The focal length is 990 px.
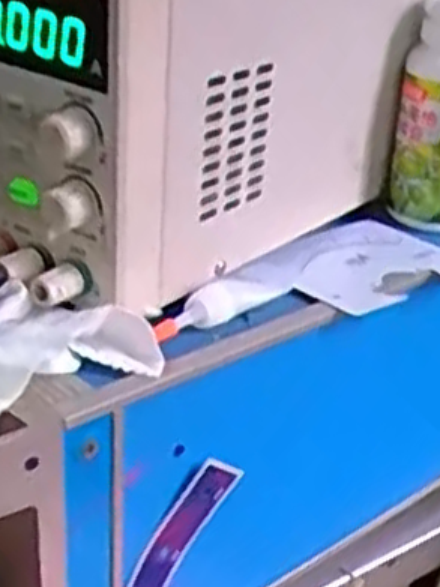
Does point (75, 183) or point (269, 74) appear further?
point (269, 74)

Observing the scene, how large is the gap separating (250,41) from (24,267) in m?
0.122

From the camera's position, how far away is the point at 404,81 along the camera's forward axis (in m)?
0.499

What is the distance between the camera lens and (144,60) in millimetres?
339

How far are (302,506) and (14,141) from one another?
0.217 m

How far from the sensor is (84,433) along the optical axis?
0.332m

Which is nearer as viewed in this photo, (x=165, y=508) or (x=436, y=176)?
(x=165, y=508)

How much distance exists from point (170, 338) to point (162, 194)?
5.3 centimetres

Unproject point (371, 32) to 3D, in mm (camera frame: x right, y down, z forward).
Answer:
(70, -119, 462)

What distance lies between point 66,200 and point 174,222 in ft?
0.154

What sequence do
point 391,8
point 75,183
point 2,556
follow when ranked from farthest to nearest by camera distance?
1. point 391,8
2. point 2,556
3. point 75,183

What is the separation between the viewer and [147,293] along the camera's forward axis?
381 millimetres

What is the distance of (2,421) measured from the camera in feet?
1.015

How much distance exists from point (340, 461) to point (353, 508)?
39mm

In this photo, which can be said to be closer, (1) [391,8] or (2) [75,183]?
(2) [75,183]

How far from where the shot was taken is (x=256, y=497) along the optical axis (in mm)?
438

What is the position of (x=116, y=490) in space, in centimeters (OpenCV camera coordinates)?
(-3.7, 7.1, 35.5)

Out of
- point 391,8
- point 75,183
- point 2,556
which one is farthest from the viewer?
point 391,8

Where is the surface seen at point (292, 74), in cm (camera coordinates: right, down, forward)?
(3.0, -9.1, 42.0)

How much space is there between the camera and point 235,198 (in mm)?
413

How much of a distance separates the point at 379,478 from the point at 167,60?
0.834 ft

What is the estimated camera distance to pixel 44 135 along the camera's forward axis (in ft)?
1.165

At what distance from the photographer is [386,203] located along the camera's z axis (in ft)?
1.741
